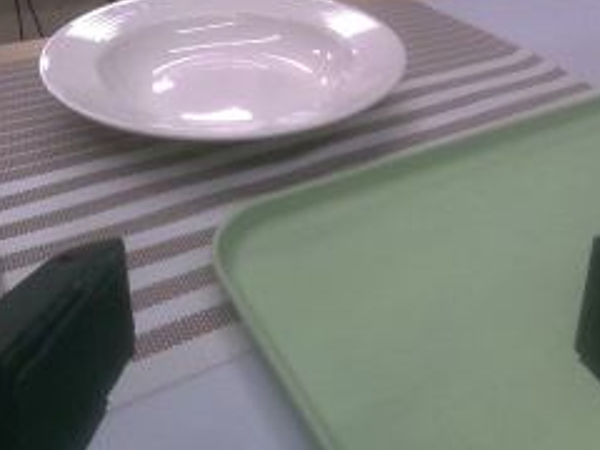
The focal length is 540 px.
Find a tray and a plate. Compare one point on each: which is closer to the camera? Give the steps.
Tray: at (523, 218), depth ≈ 25.8 cm
Plate: at (223, 53), depth ≈ 37.5 cm
Depths: 25.8 < 37.5
Answer: tray
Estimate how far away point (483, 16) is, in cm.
47.4
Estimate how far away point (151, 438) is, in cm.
17.4
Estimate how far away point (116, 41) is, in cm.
34.4
